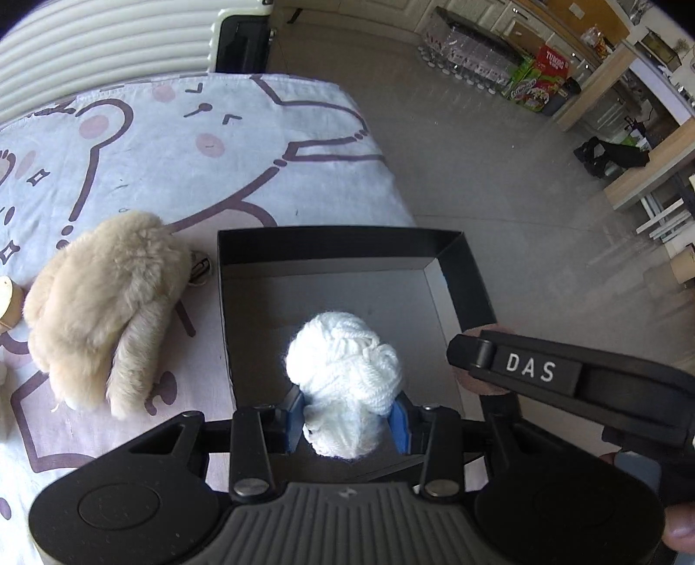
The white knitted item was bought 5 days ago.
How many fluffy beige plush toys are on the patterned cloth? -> There is one fluffy beige plush toy.
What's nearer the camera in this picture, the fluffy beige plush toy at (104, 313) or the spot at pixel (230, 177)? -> the fluffy beige plush toy at (104, 313)
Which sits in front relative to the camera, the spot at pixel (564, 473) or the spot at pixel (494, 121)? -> the spot at pixel (564, 473)
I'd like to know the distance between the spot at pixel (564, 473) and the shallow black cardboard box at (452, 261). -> 0.242 m
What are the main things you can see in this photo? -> There is a gripper holding a white knitted item, a black box, a fluffy beige plush toy and a patterned cloth.
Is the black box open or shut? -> The black box is open.
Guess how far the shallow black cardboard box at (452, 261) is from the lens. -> 0.278 m
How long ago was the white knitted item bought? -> 5 days ago
